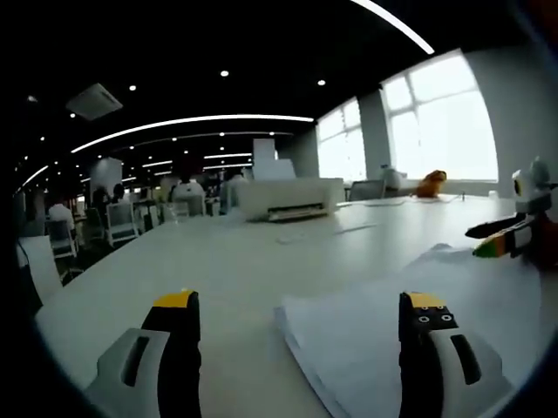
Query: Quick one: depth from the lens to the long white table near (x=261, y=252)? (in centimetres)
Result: 33
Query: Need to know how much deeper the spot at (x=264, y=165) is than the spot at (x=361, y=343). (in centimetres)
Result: 85
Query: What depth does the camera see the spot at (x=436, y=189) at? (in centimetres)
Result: 121
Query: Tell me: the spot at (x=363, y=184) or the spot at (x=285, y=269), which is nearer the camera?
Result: spot at (x=285, y=269)
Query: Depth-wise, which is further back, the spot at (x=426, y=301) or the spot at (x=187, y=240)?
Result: spot at (x=187, y=240)
